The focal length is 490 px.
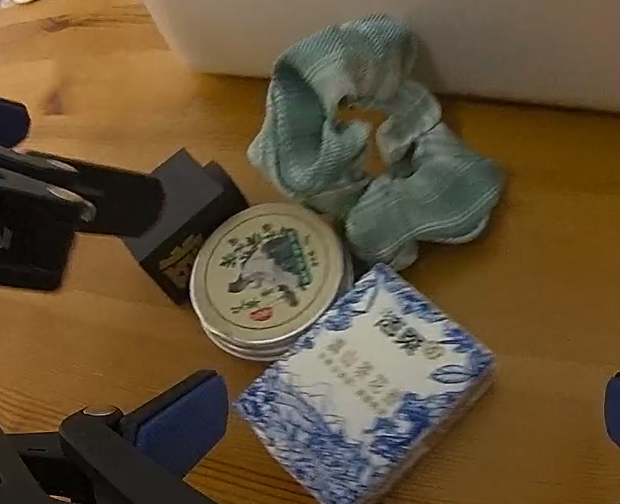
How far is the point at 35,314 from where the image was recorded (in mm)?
195

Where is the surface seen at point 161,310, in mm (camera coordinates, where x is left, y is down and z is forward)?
(60, 23, 188)

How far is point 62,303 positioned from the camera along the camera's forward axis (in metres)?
0.197

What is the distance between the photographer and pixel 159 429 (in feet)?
0.327

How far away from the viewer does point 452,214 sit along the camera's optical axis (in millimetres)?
157

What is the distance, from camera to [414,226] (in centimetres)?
15.9

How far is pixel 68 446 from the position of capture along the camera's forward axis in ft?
0.273

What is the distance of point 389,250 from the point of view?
16.1 centimetres

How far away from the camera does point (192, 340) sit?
7.11 inches

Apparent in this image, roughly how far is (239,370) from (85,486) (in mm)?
91

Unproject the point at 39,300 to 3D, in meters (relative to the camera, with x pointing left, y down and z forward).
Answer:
(0.126, 0.023, 0.199)
